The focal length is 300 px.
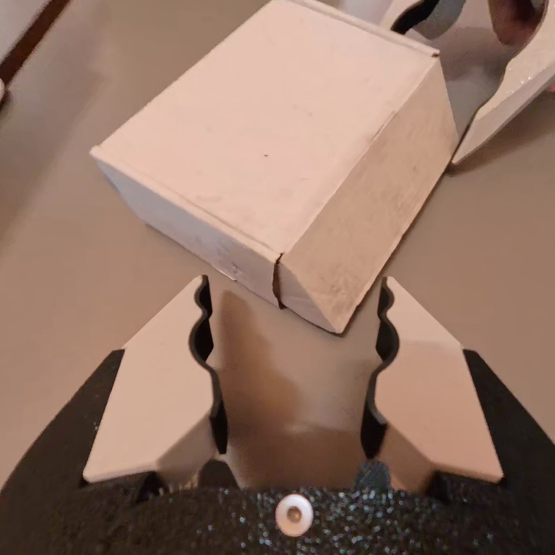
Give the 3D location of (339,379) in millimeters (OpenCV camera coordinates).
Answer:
(32, 53, 148)

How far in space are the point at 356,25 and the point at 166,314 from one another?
0.19 m

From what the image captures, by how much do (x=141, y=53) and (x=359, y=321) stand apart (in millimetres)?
277

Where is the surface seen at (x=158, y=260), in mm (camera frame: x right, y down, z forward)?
(-70, -9, 186)

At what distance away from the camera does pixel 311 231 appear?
12.9 cm

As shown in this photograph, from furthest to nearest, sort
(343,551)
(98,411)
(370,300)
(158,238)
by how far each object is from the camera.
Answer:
(158,238) > (370,300) > (98,411) > (343,551)

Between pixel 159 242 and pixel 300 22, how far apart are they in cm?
14.9

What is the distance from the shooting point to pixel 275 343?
15.9 cm

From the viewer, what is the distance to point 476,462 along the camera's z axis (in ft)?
0.18

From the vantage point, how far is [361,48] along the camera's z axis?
175 mm

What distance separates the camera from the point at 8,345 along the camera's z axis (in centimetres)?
16.7

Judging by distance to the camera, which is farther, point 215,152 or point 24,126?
point 24,126

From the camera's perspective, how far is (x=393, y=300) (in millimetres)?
111

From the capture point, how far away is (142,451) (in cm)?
6.2

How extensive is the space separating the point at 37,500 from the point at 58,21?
0.38 metres

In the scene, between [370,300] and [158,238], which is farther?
[158,238]

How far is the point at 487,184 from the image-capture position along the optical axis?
7.80 inches
